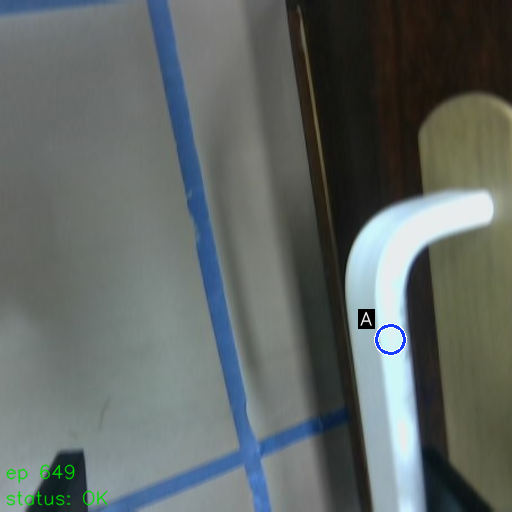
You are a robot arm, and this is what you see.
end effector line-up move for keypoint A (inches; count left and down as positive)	[-1.5, -1.7]
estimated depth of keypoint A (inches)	5.5
